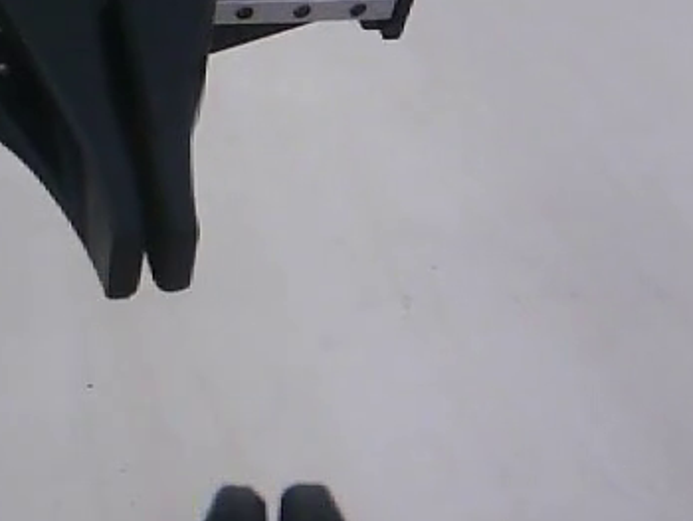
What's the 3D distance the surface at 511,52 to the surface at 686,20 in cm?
11.6
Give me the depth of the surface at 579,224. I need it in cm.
44.5
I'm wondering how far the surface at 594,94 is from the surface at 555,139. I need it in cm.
5.6
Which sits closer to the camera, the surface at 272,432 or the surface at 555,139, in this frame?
surface at 272,432
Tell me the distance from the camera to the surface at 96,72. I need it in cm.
16.7
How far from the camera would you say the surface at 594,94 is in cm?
54.3
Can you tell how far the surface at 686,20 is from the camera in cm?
61.6
